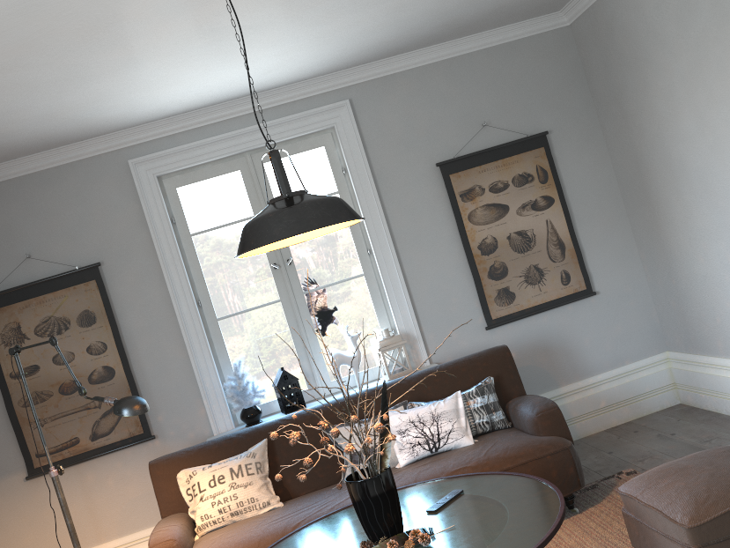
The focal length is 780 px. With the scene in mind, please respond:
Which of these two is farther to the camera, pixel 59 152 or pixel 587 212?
pixel 587 212

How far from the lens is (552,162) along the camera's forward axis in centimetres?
518

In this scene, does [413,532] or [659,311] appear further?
[659,311]

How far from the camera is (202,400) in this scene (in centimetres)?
488

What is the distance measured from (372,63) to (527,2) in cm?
102

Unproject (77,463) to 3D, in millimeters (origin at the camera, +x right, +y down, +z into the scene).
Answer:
(-1747, 1152, 4734)

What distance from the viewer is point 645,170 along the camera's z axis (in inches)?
192

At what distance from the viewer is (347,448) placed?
2819 millimetres

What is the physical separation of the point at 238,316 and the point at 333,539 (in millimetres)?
2124

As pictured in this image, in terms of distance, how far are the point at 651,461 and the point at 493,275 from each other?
4.91ft

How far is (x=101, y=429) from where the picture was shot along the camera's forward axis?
4765 mm

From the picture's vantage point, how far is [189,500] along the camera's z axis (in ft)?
13.5

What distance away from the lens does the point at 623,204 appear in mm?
5270

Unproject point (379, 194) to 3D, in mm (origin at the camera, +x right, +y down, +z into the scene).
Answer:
(97, -516, 5063)

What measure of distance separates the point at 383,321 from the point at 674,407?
2.03m

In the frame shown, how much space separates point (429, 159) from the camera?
16.8ft

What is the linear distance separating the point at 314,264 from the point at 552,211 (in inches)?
63.3

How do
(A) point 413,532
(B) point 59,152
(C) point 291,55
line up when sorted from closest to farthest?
(A) point 413,532 < (C) point 291,55 < (B) point 59,152

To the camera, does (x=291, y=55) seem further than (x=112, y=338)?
No

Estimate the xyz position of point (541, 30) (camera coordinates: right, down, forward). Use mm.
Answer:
(1181, -1624, 5226)

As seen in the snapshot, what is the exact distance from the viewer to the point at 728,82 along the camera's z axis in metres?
3.86

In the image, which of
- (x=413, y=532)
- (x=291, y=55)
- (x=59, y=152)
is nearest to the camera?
(x=413, y=532)

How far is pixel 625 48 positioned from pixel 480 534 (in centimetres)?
322
